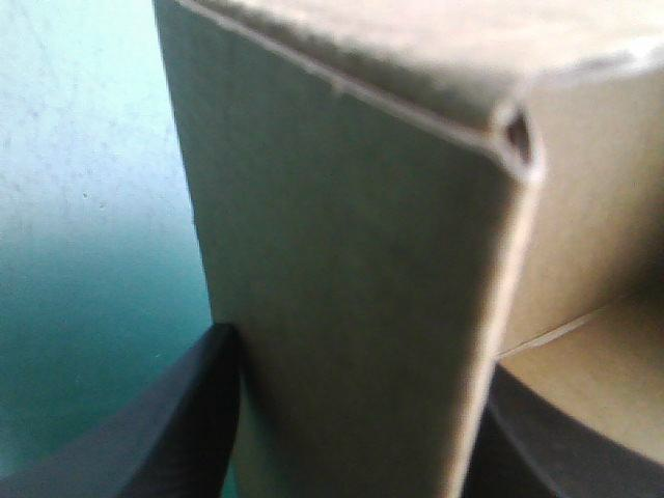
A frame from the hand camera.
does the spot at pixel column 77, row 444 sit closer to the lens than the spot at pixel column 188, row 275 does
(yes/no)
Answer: yes
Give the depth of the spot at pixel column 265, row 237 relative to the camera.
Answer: 8.8 cm
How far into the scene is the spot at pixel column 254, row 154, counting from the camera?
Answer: 8.1 cm
